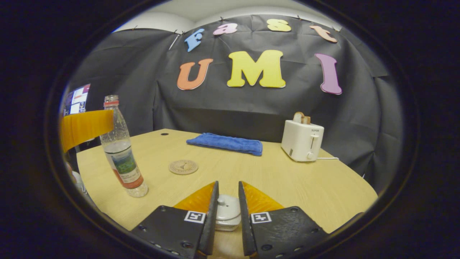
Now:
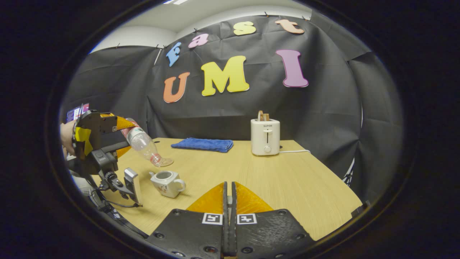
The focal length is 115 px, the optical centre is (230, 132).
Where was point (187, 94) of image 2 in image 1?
[207, 83]
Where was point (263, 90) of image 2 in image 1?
[301, 91]
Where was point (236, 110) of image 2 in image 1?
[267, 108]
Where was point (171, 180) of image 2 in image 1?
hidden
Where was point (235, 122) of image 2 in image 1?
[265, 120]
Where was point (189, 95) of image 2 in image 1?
[211, 84]
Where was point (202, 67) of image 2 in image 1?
[230, 55]
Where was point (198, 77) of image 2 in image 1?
[224, 66]
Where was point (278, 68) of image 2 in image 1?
[316, 71]
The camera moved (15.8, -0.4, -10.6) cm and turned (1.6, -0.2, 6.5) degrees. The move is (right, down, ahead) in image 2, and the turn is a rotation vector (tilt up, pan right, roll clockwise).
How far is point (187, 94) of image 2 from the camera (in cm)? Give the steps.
Same point in image 1: (207, 83)
Lens distortion: too large to triangulate
Depth by eye ≈ 85.3 cm
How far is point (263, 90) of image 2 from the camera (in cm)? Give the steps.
Same point in image 1: (301, 91)
Lens distortion: too large to triangulate
Depth by eye ≈ 61.6 cm
